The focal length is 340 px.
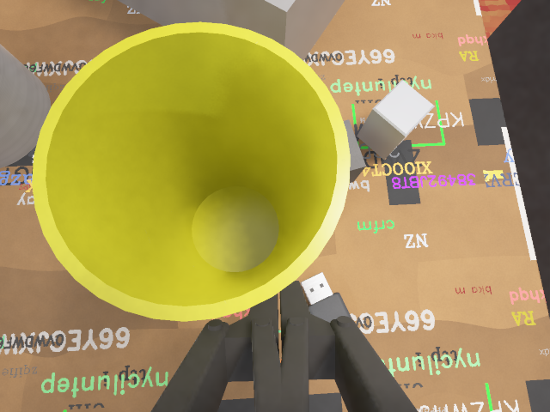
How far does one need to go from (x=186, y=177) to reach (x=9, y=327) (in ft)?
0.384

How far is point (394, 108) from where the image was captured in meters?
0.163

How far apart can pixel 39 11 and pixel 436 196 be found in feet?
0.850

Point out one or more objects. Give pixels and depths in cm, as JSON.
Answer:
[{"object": "plug", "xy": [323, 299], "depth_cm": 16.7}, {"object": "block", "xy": [394, 119], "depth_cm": 16.1}, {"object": "cup", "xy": [191, 172], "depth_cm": 15.0}]

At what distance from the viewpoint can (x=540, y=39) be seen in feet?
1.734

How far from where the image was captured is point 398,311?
172mm

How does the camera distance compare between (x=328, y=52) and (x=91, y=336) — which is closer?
(x=91, y=336)

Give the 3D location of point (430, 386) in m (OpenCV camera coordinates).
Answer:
(0.074, 0.087, 0.165)

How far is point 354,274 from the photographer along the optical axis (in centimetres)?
17.6

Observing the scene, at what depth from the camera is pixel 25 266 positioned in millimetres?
175

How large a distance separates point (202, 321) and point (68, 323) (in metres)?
0.066

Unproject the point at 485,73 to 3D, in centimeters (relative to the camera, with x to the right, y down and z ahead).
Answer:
(12.5, -7.9, 20.4)

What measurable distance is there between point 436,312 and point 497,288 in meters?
0.035

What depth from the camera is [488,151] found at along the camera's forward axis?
7.59 inches

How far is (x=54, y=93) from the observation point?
19.7 centimetres

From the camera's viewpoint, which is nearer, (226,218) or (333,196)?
(333,196)

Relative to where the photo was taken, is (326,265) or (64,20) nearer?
(326,265)

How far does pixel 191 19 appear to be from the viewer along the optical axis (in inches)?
7.28
